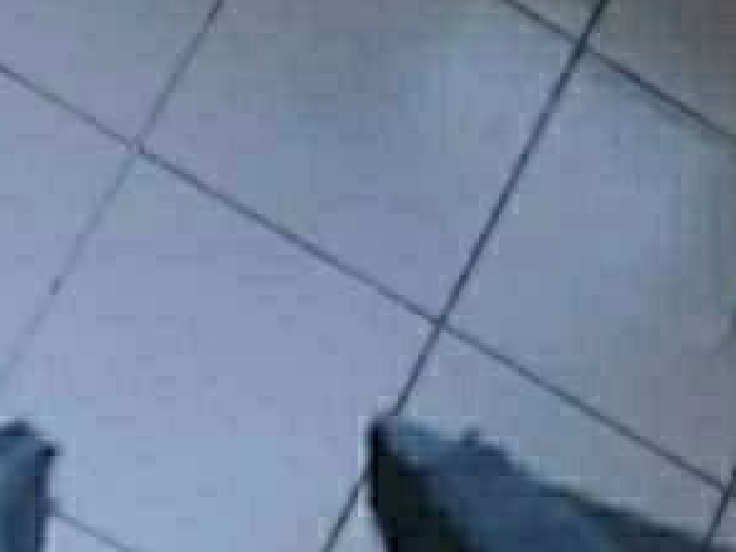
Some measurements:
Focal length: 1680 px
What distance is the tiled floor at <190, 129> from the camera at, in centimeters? Somewhere near 134.2 centimeters.
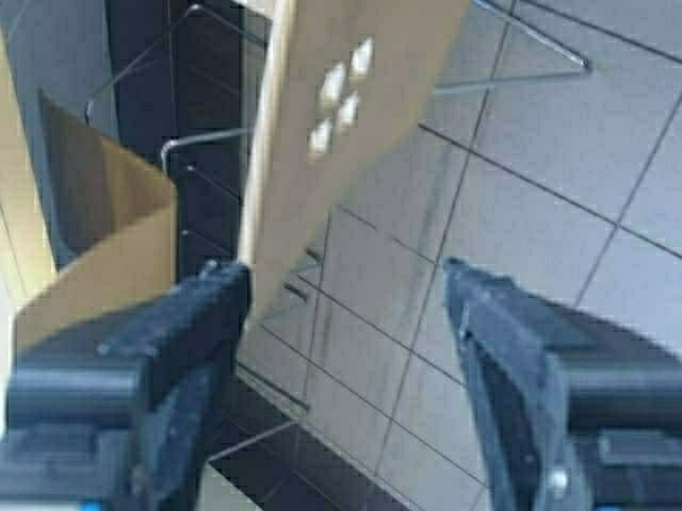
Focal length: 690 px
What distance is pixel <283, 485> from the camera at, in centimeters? Somewhere near 229.3 centimeters.
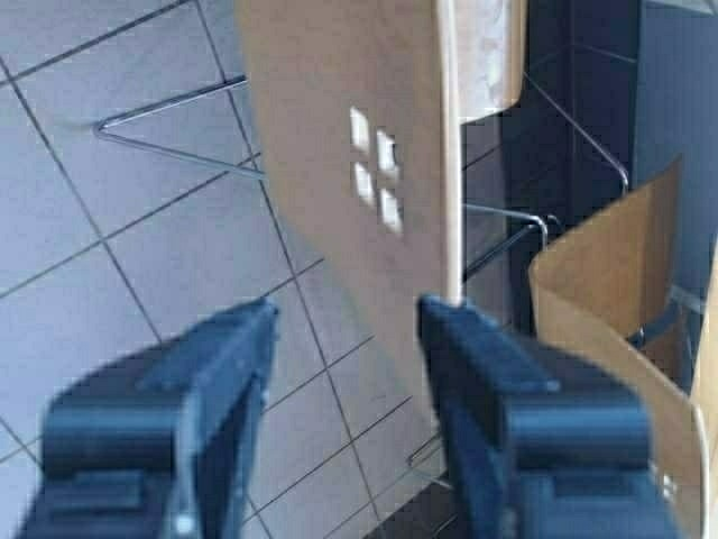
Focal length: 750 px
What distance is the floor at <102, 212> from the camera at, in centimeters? Somewhere near 118.8 centimeters.
